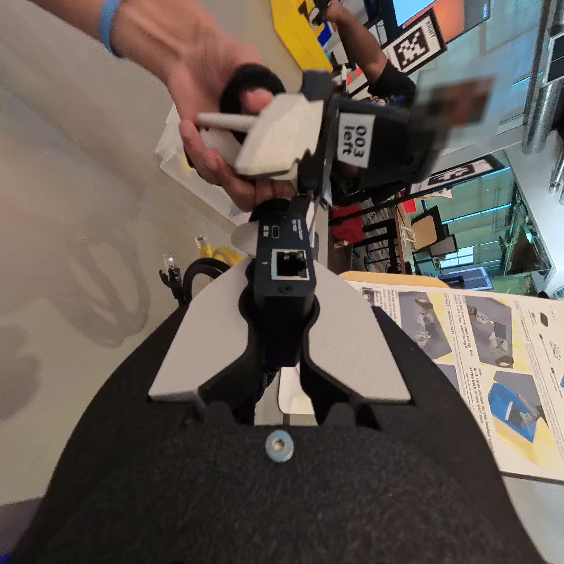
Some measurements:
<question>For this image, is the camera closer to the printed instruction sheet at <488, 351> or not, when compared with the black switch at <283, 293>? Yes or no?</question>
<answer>No</answer>
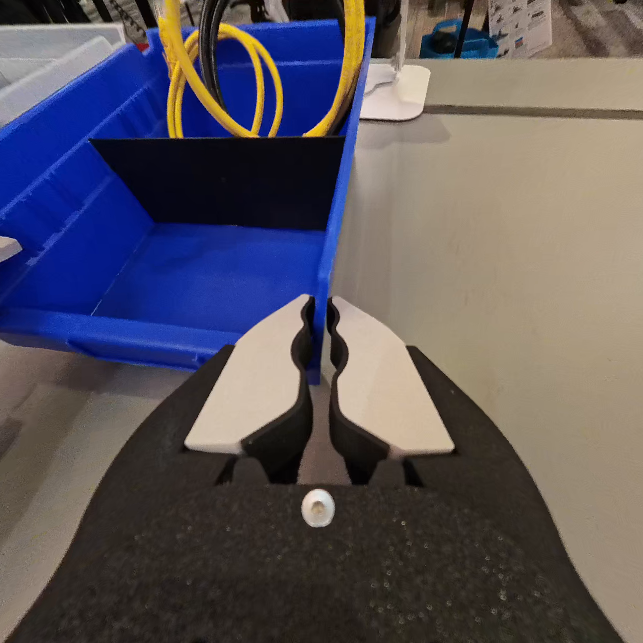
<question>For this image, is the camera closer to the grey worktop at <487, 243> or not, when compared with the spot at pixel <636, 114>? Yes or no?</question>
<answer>Yes</answer>
